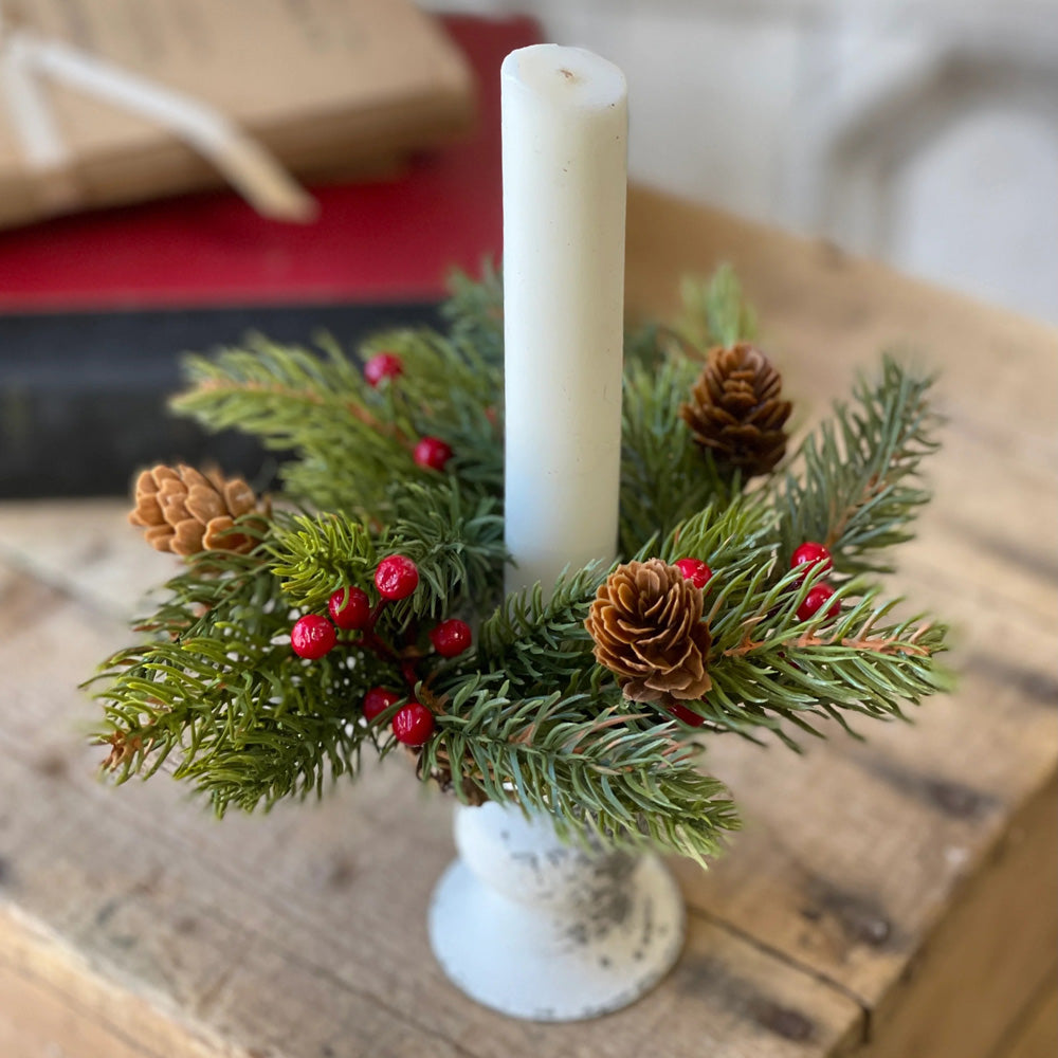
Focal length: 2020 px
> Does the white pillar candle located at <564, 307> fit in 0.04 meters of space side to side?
Yes
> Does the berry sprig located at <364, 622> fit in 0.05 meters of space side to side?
Yes
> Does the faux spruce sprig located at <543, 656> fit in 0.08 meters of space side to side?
No
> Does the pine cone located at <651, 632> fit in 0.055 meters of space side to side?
Yes
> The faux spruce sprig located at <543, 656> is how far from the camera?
Approximately 380 millimeters.
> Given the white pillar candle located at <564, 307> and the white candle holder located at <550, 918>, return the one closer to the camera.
That would be the white pillar candle.
